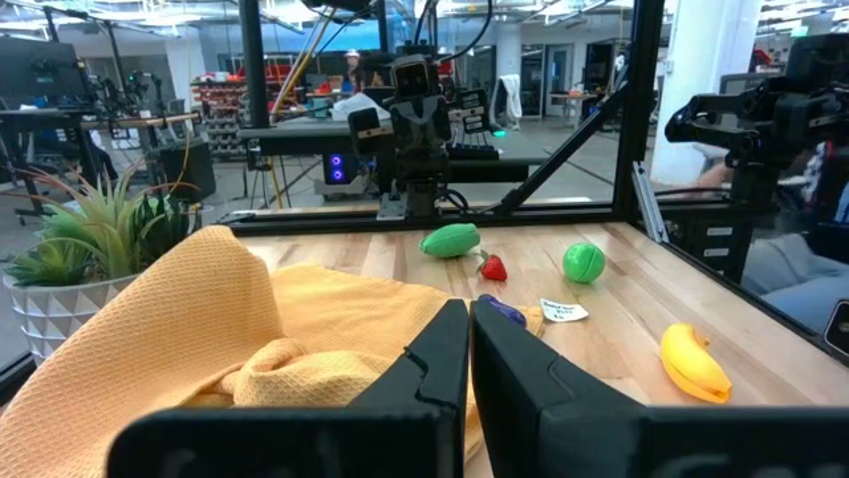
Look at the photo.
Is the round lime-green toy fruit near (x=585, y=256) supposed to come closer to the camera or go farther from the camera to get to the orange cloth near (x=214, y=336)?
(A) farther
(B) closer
B
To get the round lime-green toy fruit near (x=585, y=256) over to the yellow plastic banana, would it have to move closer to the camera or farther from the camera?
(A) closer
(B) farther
A
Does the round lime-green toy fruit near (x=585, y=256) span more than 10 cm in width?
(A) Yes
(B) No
B
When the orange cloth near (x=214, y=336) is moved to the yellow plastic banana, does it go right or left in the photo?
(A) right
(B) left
A
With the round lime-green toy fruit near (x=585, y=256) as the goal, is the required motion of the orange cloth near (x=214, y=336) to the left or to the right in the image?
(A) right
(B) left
A
